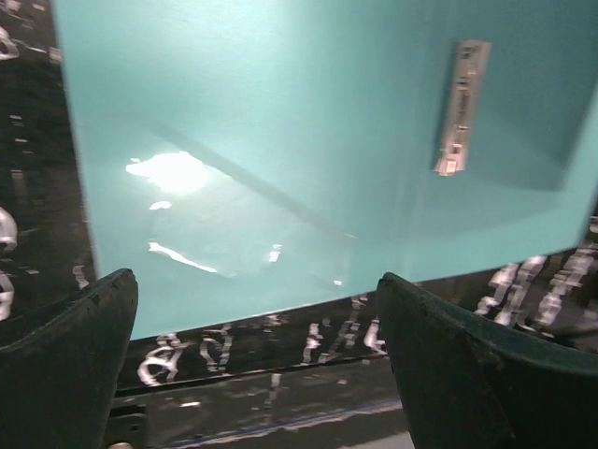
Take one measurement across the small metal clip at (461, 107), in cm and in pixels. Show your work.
Physical size ≈ 10.0 cm
Edges: (448, 175), (475, 41)
Size in the image = sqrt((475 - 448)^2 + (175 - 41)^2) = 137 px
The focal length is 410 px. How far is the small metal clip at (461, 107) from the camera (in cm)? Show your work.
Depth = focal length * physical size / size in the image = 410 * 10.0 / 137 = 29.9 cm
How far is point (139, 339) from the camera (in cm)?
29.5
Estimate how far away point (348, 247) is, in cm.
32.8
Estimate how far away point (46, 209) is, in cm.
23.7
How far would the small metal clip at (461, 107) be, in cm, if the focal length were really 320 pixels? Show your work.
Depth = focal length * physical size / size in the image = 320 * 10.0 / 137 = 23.4 cm
